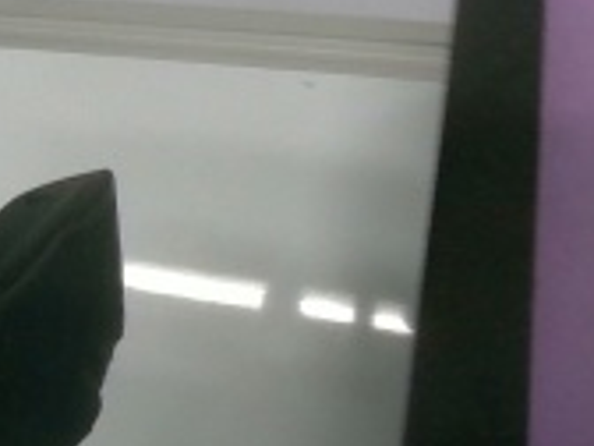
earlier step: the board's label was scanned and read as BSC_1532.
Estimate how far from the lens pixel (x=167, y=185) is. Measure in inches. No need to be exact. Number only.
7
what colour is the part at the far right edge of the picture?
it's purple.
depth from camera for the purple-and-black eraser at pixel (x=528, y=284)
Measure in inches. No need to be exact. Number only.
4
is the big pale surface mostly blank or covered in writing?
it's mostly blank, with just a tiny faint mark near the top.
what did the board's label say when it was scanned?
it read BSC_1532.
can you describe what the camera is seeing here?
it's a blurry close-up of a pale, shiny surface that looks like a whiteboard, with a frame or ledge along the top. a dark gripper finger pokes in from the left, and a two-tone object fills the right side. a broken line of bright light reflects across the middle.
